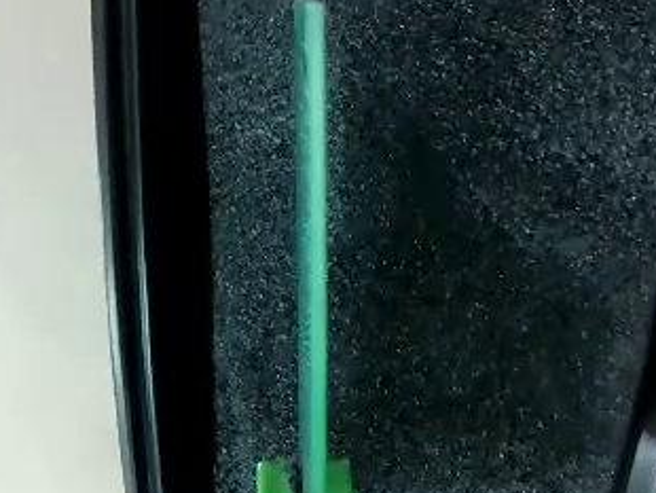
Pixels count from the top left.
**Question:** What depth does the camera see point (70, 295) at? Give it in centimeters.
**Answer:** 21.3 centimeters

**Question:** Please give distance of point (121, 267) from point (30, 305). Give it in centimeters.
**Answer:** 7.4 centimeters

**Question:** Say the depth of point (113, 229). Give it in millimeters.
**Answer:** 163 millimeters

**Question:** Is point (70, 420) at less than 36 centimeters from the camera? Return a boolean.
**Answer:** true

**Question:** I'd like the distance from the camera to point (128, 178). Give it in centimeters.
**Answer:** 16.1 centimeters

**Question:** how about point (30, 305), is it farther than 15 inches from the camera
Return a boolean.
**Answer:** false

